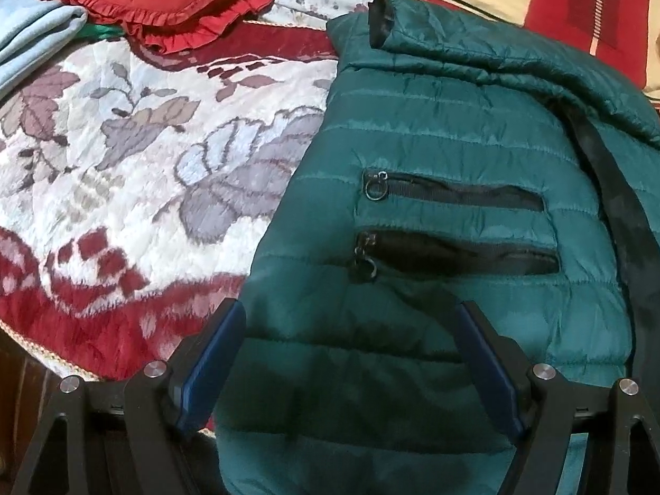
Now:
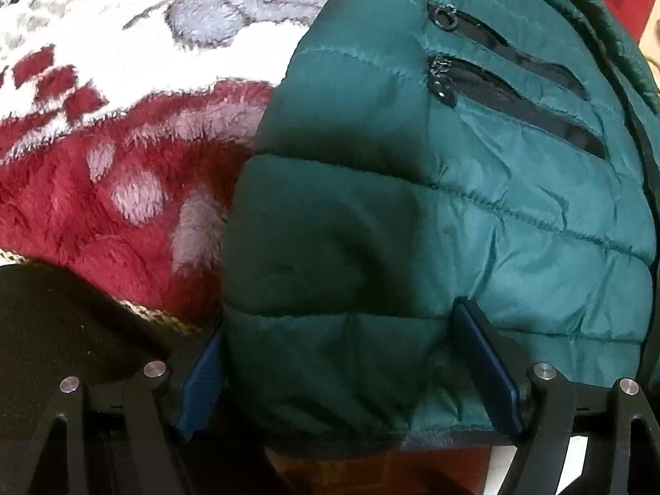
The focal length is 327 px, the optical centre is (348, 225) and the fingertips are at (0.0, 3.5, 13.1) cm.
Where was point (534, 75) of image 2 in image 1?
[477, 208]
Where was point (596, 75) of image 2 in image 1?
[562, 171]
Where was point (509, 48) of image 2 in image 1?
[448, 190]
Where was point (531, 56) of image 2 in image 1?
[476, 186]
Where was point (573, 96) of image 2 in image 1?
[524, 213]
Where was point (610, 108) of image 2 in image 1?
[573, 206]
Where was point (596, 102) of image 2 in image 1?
[555, 207]
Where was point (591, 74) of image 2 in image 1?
[553, 175]
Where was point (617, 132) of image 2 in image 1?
[577, 234]
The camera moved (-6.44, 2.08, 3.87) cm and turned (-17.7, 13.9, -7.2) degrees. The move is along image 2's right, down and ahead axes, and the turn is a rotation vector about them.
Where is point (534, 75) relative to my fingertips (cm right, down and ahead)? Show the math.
Match in image 1: (477, 208)
Lens distortion: too large to triangulate
Depth by eye ~ 13.6 cm
Right of the camera ~ 9.6 cm
Down from the camera ~ -7.7 cm
Offset = (right, down, depth) - fingertips = (9.6, -7.7, 13.6) - (0.0, 3.5, 13.1) = (9.6, -11.2, 0.5) cm
Between the fingers? no
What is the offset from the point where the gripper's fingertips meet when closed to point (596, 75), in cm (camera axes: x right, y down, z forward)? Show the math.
Match in image 1: (562, 171)
Lens distortion: too large to triangulate
Depth by eye ~ 16.2 cm
Right of the camera ~ 17.5 cm
Down from the camera ~ -10.6 cm
Offset = (right, down, depth) - fingertips = (17.5, -10.6, 16.2) - (0.0, 3.5, 13.1) = (17.5, -14.1, 3.1) cm
Between the fingers? no
